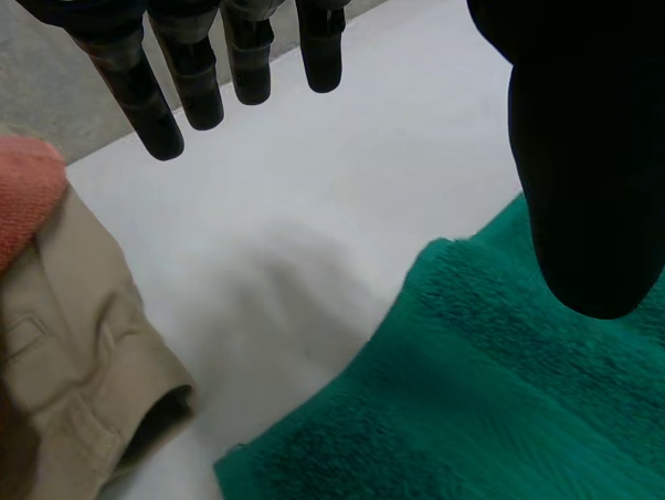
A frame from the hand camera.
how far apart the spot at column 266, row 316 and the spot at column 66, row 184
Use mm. Best guess: 140 mm.
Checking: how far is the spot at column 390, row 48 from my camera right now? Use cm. Maybe 52.4 cm.
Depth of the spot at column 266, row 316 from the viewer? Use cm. Roughly 21.6 cm.
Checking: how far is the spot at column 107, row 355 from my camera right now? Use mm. The depth is 208 mm.
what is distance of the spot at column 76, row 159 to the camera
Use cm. 59.2 cm or so.
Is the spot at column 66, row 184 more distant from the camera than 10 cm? yes
